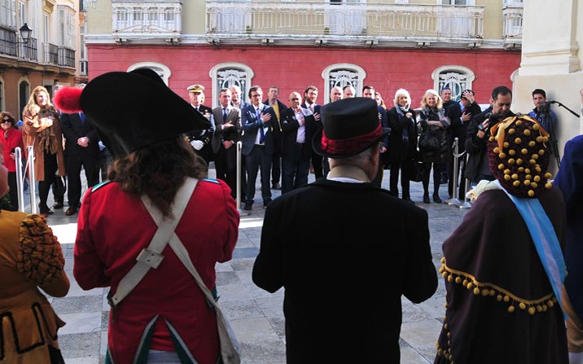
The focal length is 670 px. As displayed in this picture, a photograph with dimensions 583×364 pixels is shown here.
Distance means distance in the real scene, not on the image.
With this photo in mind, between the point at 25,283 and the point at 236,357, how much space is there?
0.95 meters

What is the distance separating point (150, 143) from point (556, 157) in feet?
19.0

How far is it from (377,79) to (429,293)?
19517 mm

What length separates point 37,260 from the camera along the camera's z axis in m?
2.80

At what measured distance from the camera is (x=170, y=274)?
2.66m

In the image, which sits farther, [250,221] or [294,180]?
[294,180]

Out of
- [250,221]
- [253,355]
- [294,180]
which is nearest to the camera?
[253,355]

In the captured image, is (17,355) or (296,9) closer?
(17,355)

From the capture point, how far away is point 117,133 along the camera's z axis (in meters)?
2.67

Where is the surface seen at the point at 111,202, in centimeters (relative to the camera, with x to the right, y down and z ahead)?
(-71, 8, 265)

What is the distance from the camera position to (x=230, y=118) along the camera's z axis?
10.8 meters

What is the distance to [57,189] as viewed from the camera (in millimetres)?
10582

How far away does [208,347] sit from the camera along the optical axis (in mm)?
2742

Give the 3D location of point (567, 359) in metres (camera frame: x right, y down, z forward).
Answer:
(1.32, 0.85, 3.21)

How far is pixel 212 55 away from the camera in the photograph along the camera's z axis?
21.2 m

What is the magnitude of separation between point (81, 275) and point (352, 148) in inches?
47.8

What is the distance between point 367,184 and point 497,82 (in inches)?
827

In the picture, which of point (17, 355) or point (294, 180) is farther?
point (294, 180)

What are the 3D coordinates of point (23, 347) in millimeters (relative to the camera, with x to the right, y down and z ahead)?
(-1137, 701, 2834)

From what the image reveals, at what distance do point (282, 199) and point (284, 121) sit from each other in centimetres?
861

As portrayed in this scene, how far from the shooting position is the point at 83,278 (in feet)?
8.99

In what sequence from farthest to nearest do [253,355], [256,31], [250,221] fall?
1. [256,31]
2. [250,221]
3. [253,355]

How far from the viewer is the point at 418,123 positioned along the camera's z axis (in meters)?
11.4
